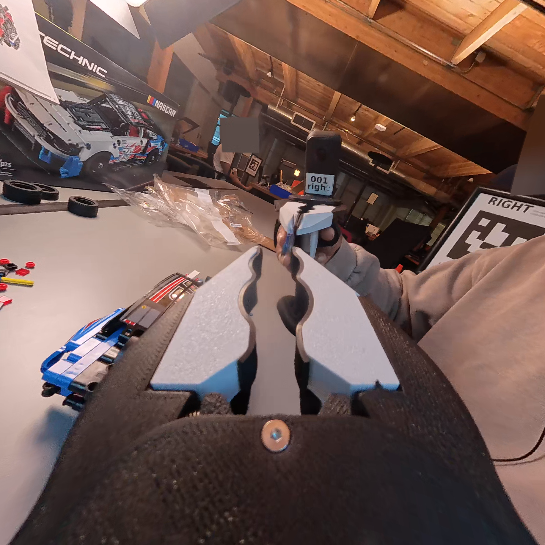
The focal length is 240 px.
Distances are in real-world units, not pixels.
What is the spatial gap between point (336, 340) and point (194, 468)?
0.161 feet

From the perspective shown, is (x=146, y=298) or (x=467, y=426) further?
(x=146, y=298)

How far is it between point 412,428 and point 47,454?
0.680 feet

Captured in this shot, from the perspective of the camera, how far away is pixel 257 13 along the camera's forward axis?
3.37m

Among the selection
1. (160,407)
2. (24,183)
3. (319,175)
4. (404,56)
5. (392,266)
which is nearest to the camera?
(160,407)

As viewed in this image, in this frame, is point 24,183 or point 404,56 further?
point 404,56

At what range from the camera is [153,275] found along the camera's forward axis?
0.37m

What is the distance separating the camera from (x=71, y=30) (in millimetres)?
423

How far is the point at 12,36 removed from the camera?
30.2 cm

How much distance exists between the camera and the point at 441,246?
28.65 inches

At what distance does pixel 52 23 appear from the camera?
1.257 ft

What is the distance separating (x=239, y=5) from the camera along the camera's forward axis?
3357 mm

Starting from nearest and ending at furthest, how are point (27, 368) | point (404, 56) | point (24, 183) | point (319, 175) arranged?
point (27, 368) < point (319, 175) < point (24, 183) < point (404, 56)

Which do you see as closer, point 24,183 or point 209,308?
point 209,308

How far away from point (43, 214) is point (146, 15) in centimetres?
49.2

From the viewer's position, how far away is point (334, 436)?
5.0 cm

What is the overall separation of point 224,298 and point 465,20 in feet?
15.12

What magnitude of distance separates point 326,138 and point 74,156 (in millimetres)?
514

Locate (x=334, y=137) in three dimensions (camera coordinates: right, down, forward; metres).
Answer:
(0.078, -0.169, 0.297)

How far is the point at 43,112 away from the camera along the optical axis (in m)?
0.42

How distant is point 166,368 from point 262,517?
0.138 ft

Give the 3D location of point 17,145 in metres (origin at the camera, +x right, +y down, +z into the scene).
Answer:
(-0.431, -0.215, 0.414)

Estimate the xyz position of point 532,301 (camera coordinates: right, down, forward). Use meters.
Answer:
(0.281, 0.031, 0.253)
